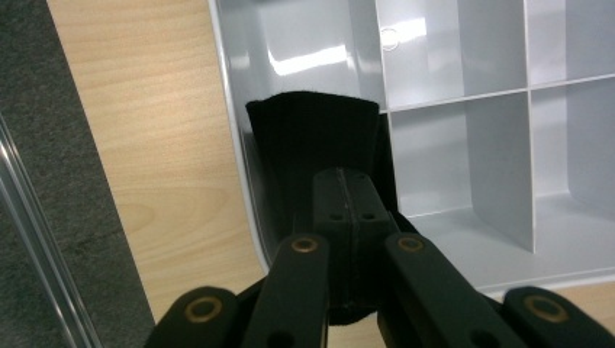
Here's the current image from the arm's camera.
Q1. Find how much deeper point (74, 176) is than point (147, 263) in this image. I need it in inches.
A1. 24.7

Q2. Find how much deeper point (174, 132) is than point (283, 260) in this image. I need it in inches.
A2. 4.9

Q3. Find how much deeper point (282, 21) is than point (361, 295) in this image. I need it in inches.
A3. 3.8

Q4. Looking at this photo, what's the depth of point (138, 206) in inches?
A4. 7.8

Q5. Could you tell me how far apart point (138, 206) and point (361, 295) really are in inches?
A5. 6.6

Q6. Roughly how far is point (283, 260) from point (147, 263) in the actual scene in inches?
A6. 6.9

